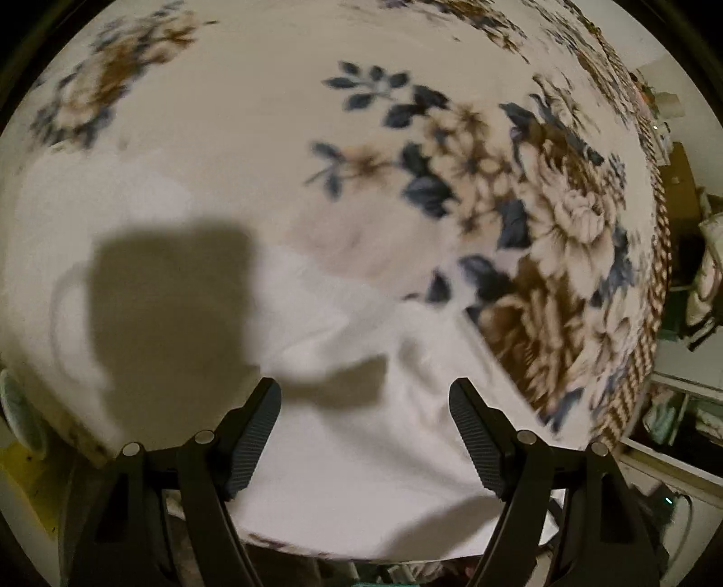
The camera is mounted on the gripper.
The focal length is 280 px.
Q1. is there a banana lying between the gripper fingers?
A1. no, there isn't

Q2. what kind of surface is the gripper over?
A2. a cream fabric with a floral print

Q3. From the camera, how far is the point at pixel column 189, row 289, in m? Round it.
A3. Approximately 0.13 metres.

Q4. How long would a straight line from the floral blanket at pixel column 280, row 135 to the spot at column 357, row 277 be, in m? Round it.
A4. Approximately 0.09 metres.

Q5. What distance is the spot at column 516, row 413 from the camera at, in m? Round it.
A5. 0.20 metres from the camera.

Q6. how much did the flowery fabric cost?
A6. can't tell from the photo

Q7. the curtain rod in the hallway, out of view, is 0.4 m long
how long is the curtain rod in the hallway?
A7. 0.4 m

